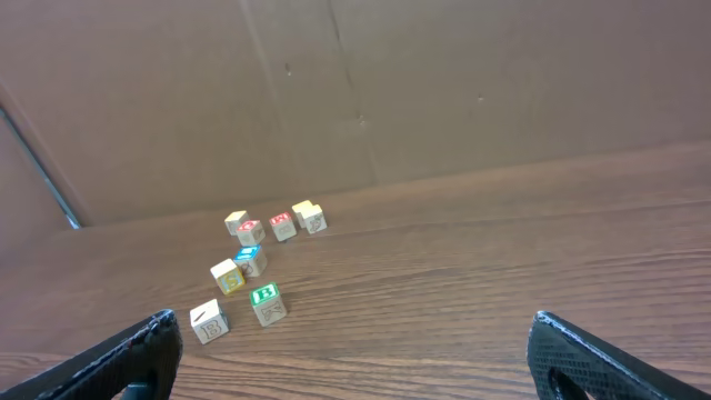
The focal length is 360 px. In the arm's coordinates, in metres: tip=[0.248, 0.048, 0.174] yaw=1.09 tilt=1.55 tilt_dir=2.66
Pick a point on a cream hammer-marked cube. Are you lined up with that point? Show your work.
Cream hammer-marked cube: pixel (250, 259)
Where the gripper would land, going straight down: below the picture
Gap right in the picture ~ -0.184 m
Gap up in the picture ~ 0.322 m
Picture right, in the arm's axes = (cos(yaw), sin(yaw)) = (cos(1.09), sin(1.09)) = (0.462, 0.887)
Picture up, in the arm's axes = (-sin(yaw), cos(yaw)) = (-0.887, 0.462)
Move = gap right * picture right + gap up * picture up = -0.184 * (0.462, 0.887) + 0.322 * (-0.887, 0.462) = (-0.371, -0.014) m
New position = tip + move = (0.248, 0.048) + (-0.371, -0.014) = (-0.123, 0.034) m
Length of the move = sqrt((-0.371)**2 + (-0.014)**2) = 0.371 m
Lined up (within 0.02 m)? 0.371 >= 0.02, so no
